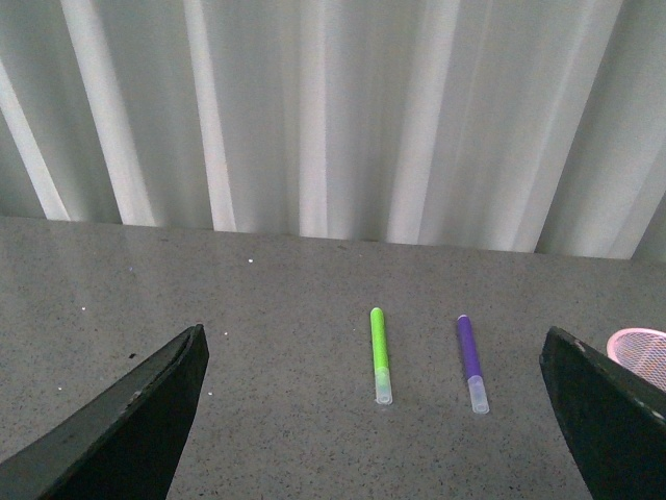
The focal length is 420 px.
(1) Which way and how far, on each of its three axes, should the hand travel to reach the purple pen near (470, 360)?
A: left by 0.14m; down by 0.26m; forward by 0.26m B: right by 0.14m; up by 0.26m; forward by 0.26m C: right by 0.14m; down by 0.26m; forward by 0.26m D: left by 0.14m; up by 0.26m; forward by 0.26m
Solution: C
